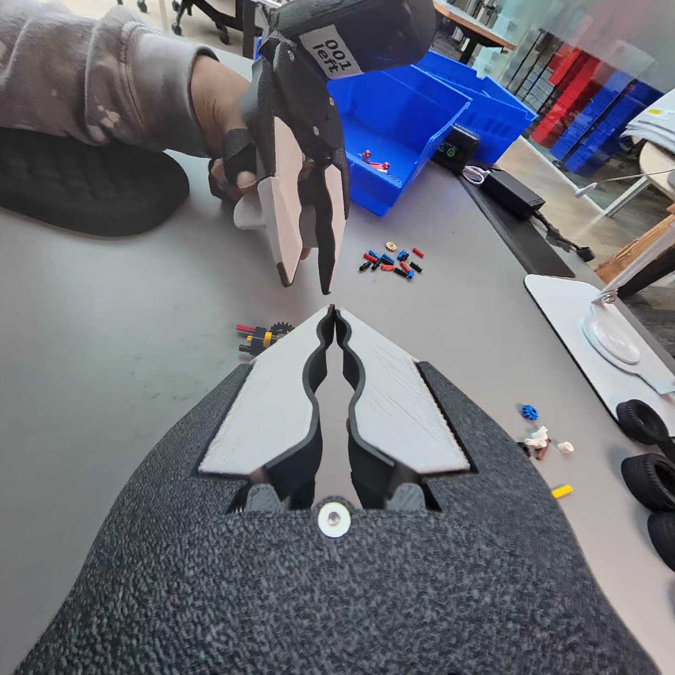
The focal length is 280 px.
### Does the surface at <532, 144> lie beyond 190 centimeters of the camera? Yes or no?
Yes

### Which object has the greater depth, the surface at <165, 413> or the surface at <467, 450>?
The surface at <165, 413>

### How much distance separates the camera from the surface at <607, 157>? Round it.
~370 centimeters

